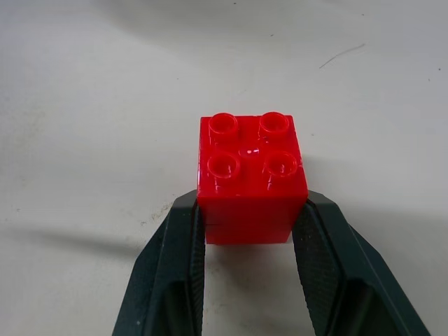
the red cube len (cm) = 4.2
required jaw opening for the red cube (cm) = 3.0
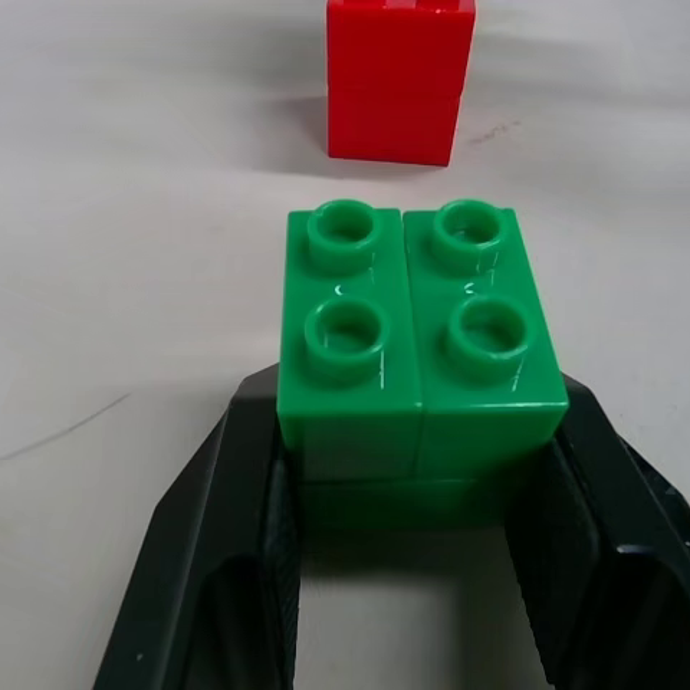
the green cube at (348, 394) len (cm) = 3.8
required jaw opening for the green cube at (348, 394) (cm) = 1.6
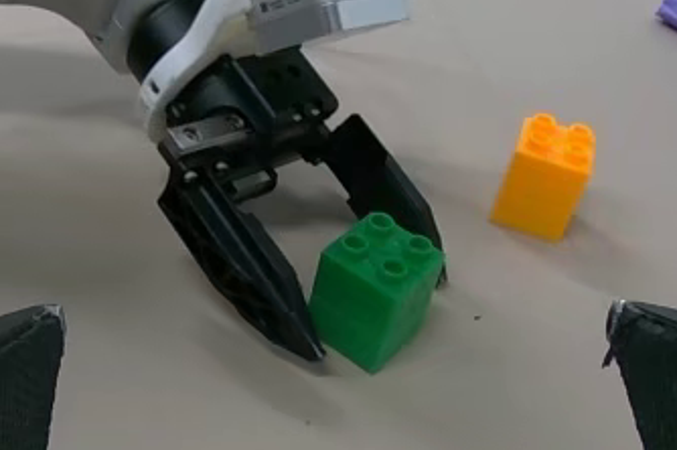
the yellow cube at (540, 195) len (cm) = 4.5
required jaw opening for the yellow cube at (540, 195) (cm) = 2.9
